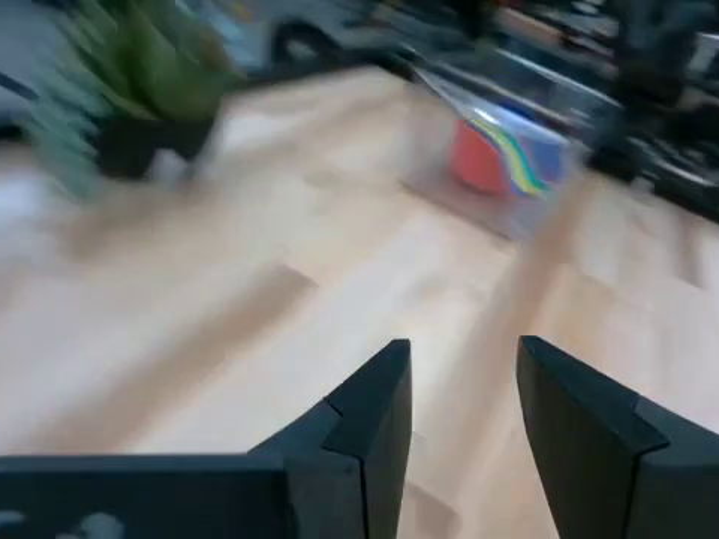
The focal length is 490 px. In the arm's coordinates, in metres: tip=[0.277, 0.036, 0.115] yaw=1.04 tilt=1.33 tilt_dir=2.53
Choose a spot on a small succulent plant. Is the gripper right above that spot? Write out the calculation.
Small succulent plant: at (140, 68)
Where the gripper would land: below the image
Offset right in the image ≈ -0.164 m
Offset up in the image ≈ 0.205 m
Image right, in the arm's axes = (cos(yaw), sin(yaw)) = (cos(1.04), sin(1.04)) = (0.506, 0.862)
Image up, in the arm's axes = (-sin(yaw), cos(yaw)) = (-0.862, 0.506)
Move = offset right · image right + offset up · image up = -0.164 · (0.506, 0.862) + 0.205 · (-0.862, 0.506) = (-0.260, -0.038) m
Target = tip + move = (0.277, 0.036) + (-0.260, -0.038) = (0.017, -0.002) m
Distance to move = √((-0.260)² + (-0.038)²) = 0.263 m
Lined up (within 0.02 m)? 0.263 ≥ 0.02, so no
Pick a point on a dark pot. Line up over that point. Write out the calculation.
Dark pot: at (131, 136)
Where the gripper would land: below the image
Offset right in the image ≈ -0.170 m
Offset up in the image ≈ 0.206 m
Image right, in the arm's axes = (cos(yaw), sin(yaw)) = (cos(1.04), sin(1.04)) = (0.506, 0.862)
Image up, in the arm's axes = (-sin(yaw), cos(yaw)) = (-0.862, 0.506)
Move = offset right · image right + offset up · image up = -0.170 · (0.506, 0.862) + 0.206 · (-0.862, 0.506) = (-0.264, -0.042) m
Target = tip + move = (0.277, 0.036) + (-0.264, -0.042) = (0.013, -0.006) m
Distance to move = √((-0.264)² + (-0.042)²) = 0.267 m
Lined up before moving (within 0.02 m)? 0.267 ≥ 0.02, so no
